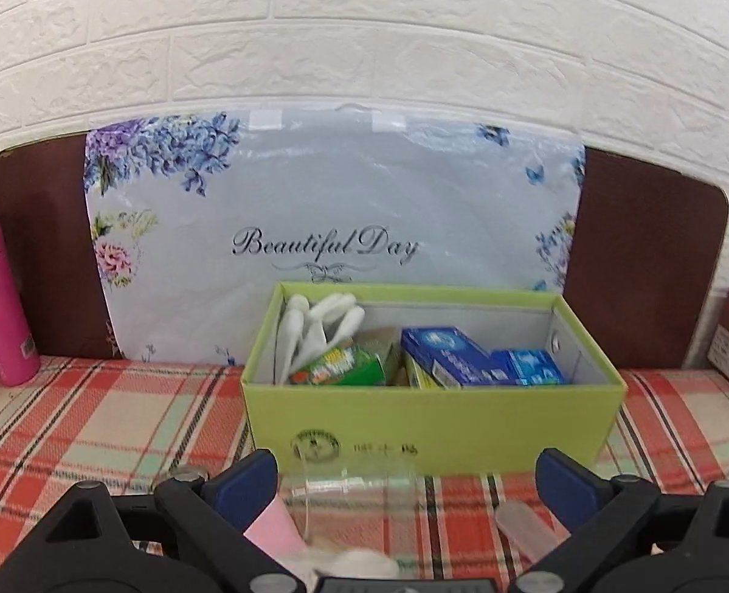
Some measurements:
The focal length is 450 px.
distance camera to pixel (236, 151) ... 38.1 cm.
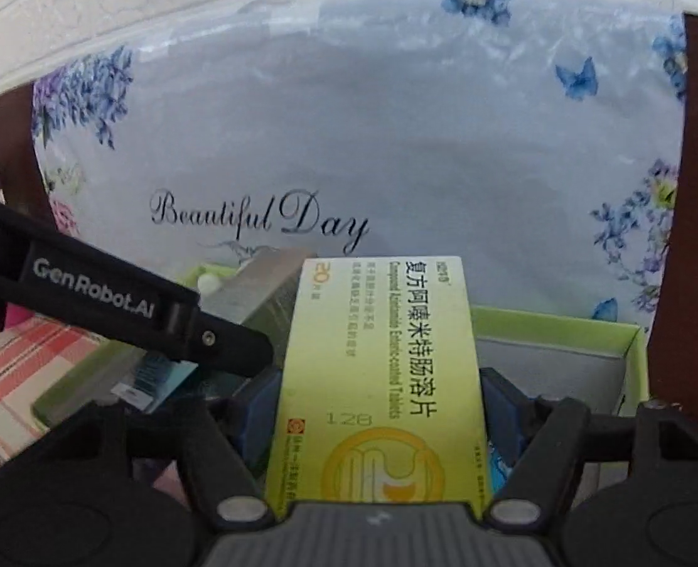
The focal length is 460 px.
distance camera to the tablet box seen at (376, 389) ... 13.2 cm.
